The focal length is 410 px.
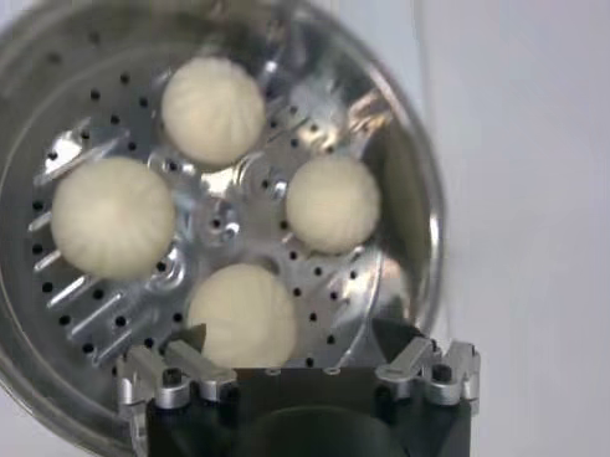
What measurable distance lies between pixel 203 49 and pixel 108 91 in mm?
79

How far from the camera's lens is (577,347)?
42.0cm

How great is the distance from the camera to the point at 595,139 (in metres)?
0.43

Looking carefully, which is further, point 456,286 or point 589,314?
point 456,286

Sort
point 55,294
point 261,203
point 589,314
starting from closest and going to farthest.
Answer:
1. point 55,294
2. point 261,203
3. point 589,314

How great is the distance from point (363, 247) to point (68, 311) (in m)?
0.21

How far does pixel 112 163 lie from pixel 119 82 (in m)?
0.09

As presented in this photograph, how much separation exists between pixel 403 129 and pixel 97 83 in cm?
22.2

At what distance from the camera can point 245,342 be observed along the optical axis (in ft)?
0.80

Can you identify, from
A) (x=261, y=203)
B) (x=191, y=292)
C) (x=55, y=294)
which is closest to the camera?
(x=55, y=294)

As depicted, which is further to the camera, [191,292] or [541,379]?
[541,379]

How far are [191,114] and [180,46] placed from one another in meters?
0.08

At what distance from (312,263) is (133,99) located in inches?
7.12

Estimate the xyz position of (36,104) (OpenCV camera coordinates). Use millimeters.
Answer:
(-175, -81, 254)

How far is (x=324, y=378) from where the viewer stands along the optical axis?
16.1 cm

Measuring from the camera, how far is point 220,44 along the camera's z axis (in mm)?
313

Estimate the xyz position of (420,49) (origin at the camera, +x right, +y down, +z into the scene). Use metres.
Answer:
(0.173, -0.271, 0.635)

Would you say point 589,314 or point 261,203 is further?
point 589,314

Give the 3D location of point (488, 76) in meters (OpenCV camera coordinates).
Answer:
(0.235, -0.195, 0.545)

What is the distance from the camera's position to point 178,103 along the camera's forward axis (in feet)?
0.87

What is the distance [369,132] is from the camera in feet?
1.05

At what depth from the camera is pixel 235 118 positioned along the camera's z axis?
274mm

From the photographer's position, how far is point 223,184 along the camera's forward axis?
0.30m
